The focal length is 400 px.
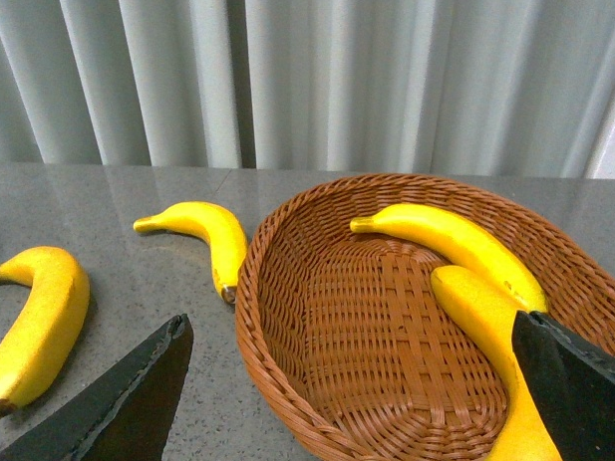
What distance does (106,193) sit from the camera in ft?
1.810

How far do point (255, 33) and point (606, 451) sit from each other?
0.584m

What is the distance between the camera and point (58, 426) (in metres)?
0.063

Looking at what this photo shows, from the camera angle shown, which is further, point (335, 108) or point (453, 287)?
point (335, 108)

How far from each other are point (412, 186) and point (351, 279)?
0.128 meters

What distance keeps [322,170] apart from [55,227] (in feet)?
1.232

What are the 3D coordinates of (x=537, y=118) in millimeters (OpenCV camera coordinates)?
(350, -170, 598)

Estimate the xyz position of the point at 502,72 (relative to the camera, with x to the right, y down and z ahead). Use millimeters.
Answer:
(279, -227, 563)

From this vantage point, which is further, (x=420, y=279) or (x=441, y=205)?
(x=441, y=205)

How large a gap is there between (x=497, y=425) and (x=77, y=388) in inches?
10.81

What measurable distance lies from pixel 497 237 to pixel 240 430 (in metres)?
0.283

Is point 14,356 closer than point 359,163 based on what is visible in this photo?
Yes

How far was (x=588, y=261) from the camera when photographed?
11.84 inches

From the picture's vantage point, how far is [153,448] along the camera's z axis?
71 millimetres

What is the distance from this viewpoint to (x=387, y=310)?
32.6 centimetres

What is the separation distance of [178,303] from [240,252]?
0.228 ft

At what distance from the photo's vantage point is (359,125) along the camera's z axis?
626 mm

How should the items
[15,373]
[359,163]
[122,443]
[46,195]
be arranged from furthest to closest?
[359,163] > [46,195] > [15,373] > [122,443]

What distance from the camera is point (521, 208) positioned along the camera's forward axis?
1.190 feet

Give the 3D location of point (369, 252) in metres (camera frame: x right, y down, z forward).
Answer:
(0.062, 0.022, 0.397)

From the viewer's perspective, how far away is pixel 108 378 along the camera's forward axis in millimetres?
75

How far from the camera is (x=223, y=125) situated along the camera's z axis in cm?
61.5

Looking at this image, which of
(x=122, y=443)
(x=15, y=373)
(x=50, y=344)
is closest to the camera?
(x=122, y=443)
